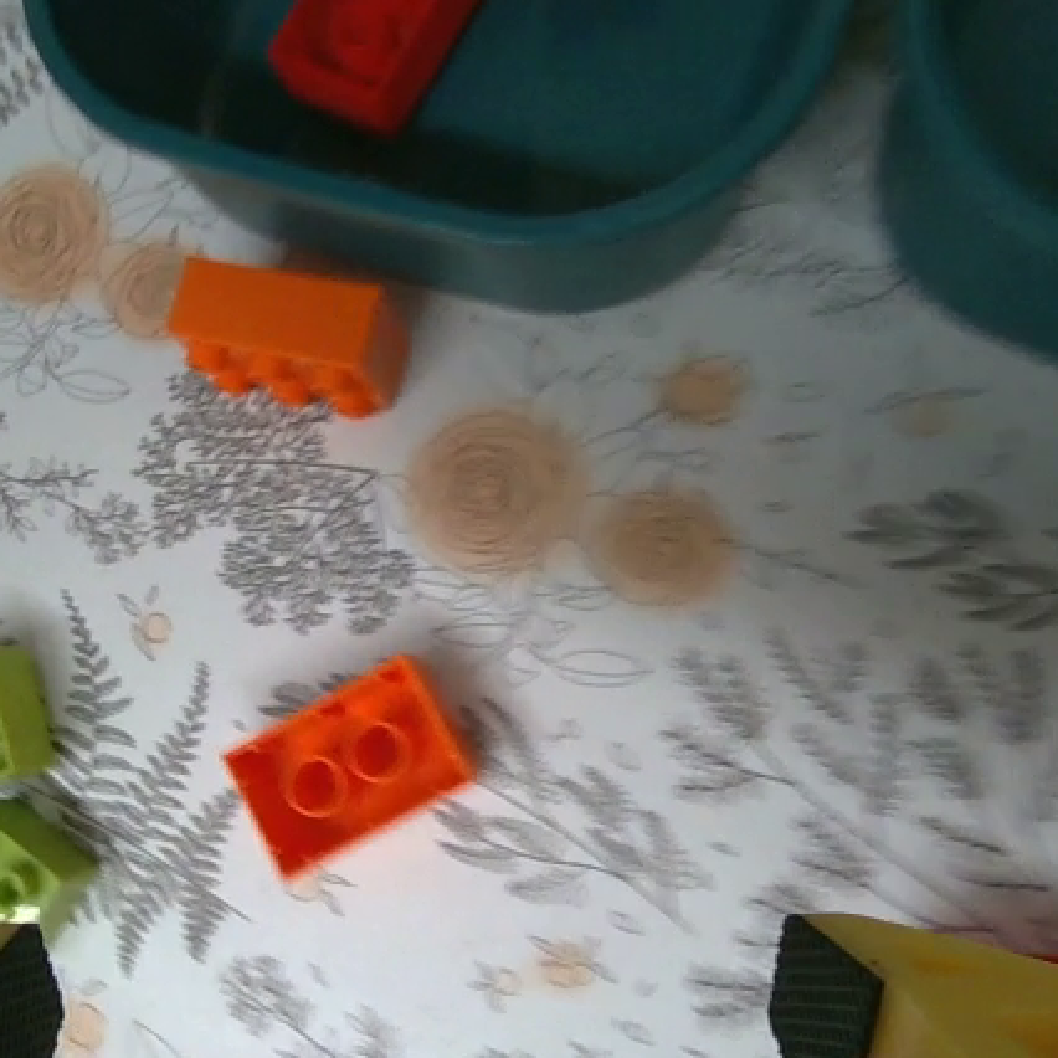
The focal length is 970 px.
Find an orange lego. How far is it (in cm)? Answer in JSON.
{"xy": [351, 766], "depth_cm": 21.3}
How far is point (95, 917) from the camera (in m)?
0.241
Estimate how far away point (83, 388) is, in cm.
25.9
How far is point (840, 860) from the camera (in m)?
0.209
